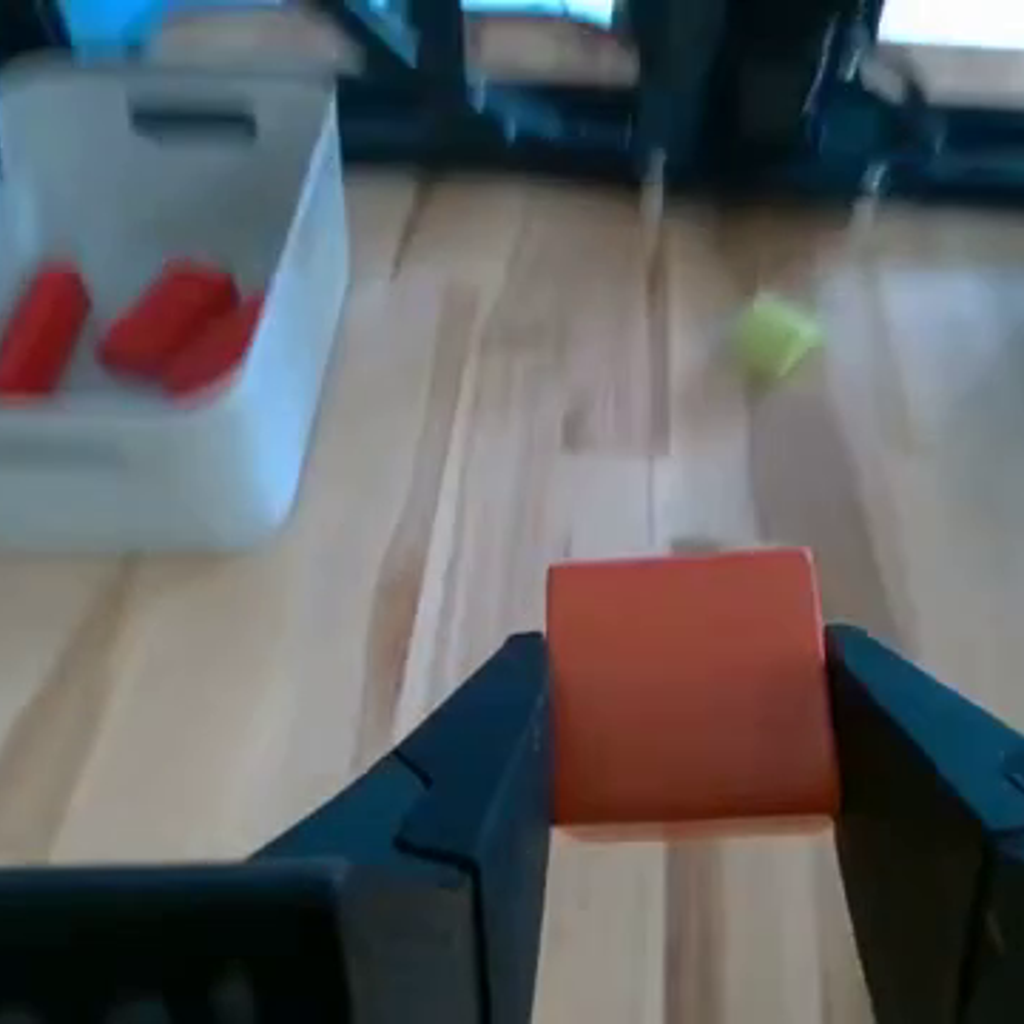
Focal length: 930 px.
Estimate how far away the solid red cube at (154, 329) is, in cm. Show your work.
True span ≈ 6.3 cm
Edge pixels: (113, 371), (215, 269)
Span in pixels = √((215 − 113)² + (371 − 269)²) = 144 px
Depth = focal length × true span ÷ span in pixels = 930 × 6.3 ÷ 144 = 40.7 cm
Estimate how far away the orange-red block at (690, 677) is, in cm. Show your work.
True span ≈ 2.9 cm
Edge pixels: (686, 559), (696, 820)
Span in pixels = √((696 − 686)² + (820 − 559)²) = 261 px
Depth = focal length × true span ÷ span in pixels = 930 × 2.9 ÷ 261 = 10.3 cm
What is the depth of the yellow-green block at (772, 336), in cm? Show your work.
True span ≈ 3.4 cm
Edge pixels: (744, 366), (800, 309)
Span in pixels = √((800 − 744)² + (366 − 309)²) = 80 px
Depth = focal length × true span ÷ span in pixels = 930 × 3.4 ÷ 80 = 39.5 cm
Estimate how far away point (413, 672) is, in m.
0.310
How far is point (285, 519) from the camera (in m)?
0.346
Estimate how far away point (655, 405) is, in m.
0.388
